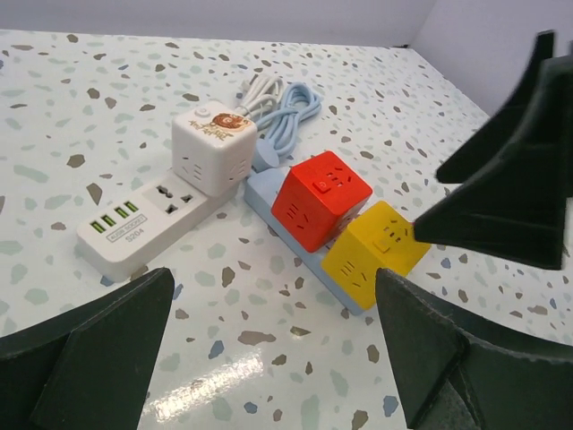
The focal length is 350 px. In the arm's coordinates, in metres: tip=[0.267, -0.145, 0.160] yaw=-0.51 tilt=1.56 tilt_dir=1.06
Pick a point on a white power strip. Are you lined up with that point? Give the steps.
White power strip: at (147, 219)
Spot straight below the gripper: (221, 379)
Offset right in the picture ≈ -0.081 m
Offset up in the picture ≈ 0.110 m
Picture right, in the arm's axes = (cos(yaw), sin(yaw)) = (cos(-0.51), sin(-0.51)) = (0.873, -0.488)
Picture up, in the arm's axes = (-sin(yaw), cos(yaw)) = (0.488, 0.873)
Move = offset right · picture right + offset up · picture up = -0.081 · (0.873, -0.488) + 0.110 · (0.488, 0.873) = (-0.017, 0.136) m
Goal = tip + move = (0.267, -0.145) + (-0.017, 0.136) = (0.250, -0.009) m
Distance to move = √((-0.017)² + 0.136²) = 0.137 m
Lined up (within 0.02 m)? 0.137 ≥ 0.02, so no
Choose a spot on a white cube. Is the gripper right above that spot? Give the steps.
White cube: at (214, 148)
Spot straight below the gripper: (221, 379)
Offset right in the picture ≈ -0.038 m
Offset up in the picture ≈ 0.145 m
Picture right, in the arm's axes = (cos(yaw), sin(yaw)) = (cos(-0.51), sin(-0.51)) = (0.873, -0.488)
Picture up, in the arm's axes = (-sin(yaw), cos(yaw)) = (0.488, 0.873)
Move = offset right · picture right + offset up · picture up = -0.038 · (0.873, -0.488) + 0.145 · (0.488, 0.873) = (0.038, 0.145) m
Goal = tip + move = (0.267, -0.145) + (0.038, 0.145) = (0.305, 0.000) m
Distance to move = √(0.038² + 0.145²) = 0.150 m
Lined up (within 0.02 m)? 0.150 ≥ 0.02, so no
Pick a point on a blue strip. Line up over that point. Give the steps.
Blue strip: at (262, 193)
Spot straight below the gripper: (221, 379)
Offset right in the picture ≈ 0.015 m
Offset up in the picture ≈ 0.170 m
Picture right, in the arm's axes = (cos(yaw), sin(yaw)) = (cos(-0.51), sin(-0.51)) = (0.873, -0.488)
Picture up, in the arm's axes = (-sin(yaw), cos(yaw)) = (0.488, 0.873)
Move = offset right · picture right + offset up · picture up = 0.015 · (0.873, -0.488) + 0.170 · (0.488, 0.873) = (0.096, 0.141) m
Goal = tip + move = (0.267, -0.145) + (0.096, 0.141) = (0.363, -0.004) m
Distance to move = √(0.096² + 0.141²) = 0.171 m
Lined up before moving (within 0.02 m)? 0.171 ≥ 0.02, so no
